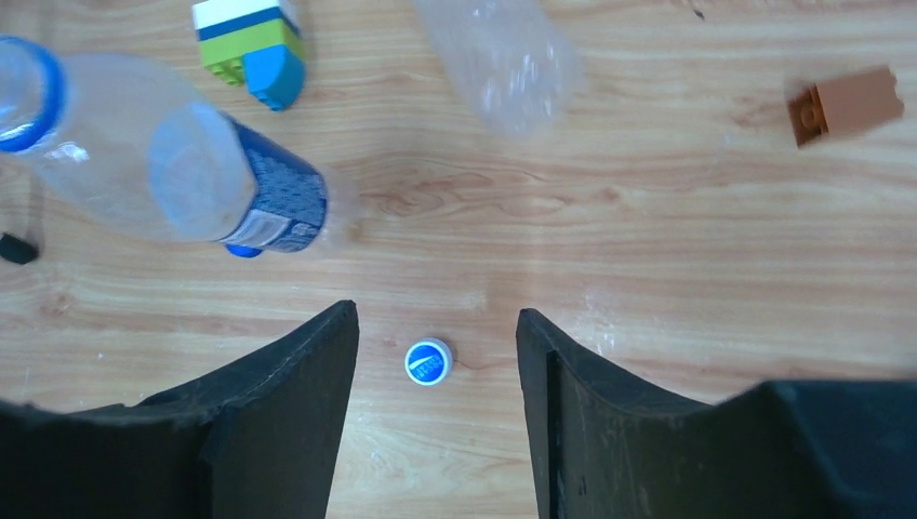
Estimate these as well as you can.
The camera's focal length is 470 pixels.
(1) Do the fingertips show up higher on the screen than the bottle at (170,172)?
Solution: No.
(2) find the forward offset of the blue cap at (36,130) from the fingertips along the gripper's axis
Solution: 0.8 in.
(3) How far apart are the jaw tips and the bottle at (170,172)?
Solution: 4.0 in.
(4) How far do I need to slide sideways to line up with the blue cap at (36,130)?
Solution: 4.1 in to the left.
